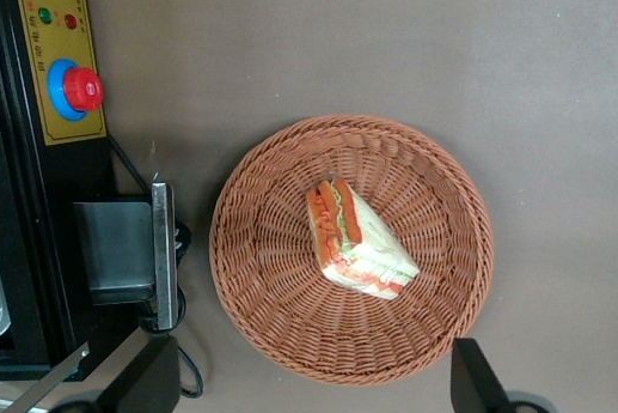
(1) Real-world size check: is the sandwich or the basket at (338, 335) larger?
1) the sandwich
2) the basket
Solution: 2) the basket
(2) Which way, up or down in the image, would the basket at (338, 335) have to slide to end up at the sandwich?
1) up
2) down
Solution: 1) up
